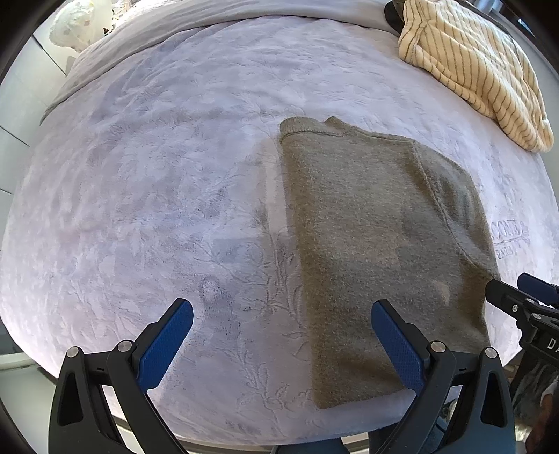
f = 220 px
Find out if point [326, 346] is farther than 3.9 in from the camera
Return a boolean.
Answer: True
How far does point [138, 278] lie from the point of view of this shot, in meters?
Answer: 0.236
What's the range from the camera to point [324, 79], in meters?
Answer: 0.278
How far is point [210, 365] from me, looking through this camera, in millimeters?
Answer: 212
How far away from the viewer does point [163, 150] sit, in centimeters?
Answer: 27.2
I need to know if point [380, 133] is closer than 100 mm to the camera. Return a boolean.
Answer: False
